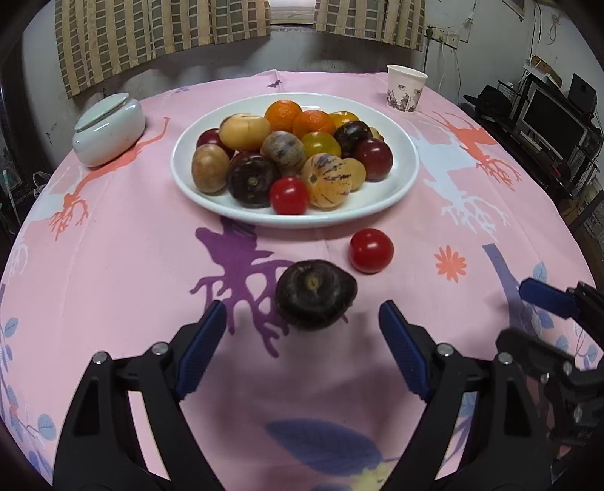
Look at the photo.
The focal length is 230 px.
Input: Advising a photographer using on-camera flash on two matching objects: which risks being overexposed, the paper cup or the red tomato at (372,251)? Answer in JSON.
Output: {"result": "the red tomato"}
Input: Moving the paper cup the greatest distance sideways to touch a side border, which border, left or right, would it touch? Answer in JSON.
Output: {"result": "left"}
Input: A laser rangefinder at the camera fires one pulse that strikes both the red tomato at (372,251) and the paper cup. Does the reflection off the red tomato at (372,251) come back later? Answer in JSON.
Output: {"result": "no"}
